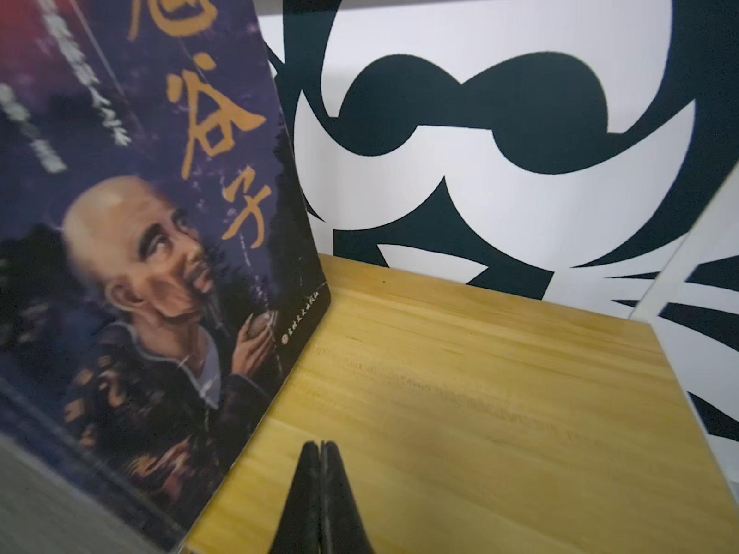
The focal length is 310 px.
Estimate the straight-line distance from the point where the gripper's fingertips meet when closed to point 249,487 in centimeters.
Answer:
6.6

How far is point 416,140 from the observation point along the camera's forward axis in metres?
0.298

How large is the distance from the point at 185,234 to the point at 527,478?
0.177 metres

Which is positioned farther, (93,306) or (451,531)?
(451,531)

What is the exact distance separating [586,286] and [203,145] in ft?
1.142

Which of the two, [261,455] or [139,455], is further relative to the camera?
[261,455]

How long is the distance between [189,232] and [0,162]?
0.056 m

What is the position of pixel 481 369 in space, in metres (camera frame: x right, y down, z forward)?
(0.062, 0.050, 0.188)

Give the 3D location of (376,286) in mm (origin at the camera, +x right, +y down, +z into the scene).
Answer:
(3, 7, 240)

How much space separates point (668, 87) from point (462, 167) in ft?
0.429

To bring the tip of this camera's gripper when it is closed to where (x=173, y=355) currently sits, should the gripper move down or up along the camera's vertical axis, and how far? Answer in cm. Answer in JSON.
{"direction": "up", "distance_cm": 2.2}

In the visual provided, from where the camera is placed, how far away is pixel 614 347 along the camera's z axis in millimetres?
209

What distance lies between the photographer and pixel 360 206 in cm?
35.2

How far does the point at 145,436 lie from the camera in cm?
10.4

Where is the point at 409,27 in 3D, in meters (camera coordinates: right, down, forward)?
(0.029, -0.183, 0.252)

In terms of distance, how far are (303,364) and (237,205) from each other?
0.094 metres

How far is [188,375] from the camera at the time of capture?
0.120 meters

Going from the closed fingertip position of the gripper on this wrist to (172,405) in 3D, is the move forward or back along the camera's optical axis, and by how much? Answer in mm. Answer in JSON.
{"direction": "forward", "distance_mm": 21}

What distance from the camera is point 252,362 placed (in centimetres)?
15.1

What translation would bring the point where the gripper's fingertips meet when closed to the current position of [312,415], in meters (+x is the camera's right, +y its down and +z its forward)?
(-0.016, 0.016, 0.066)

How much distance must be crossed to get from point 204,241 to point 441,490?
5.68 inches

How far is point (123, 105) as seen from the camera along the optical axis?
93mm

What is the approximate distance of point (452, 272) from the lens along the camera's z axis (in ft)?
1.191

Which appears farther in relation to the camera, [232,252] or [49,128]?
[232,252]

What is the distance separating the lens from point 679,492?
0.492ft

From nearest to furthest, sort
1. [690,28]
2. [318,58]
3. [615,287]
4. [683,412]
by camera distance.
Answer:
[683,412] → [690,28] → [318,58] → [615,287]

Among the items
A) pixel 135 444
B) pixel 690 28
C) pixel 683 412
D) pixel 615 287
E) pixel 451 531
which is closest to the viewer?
pixel 135 444
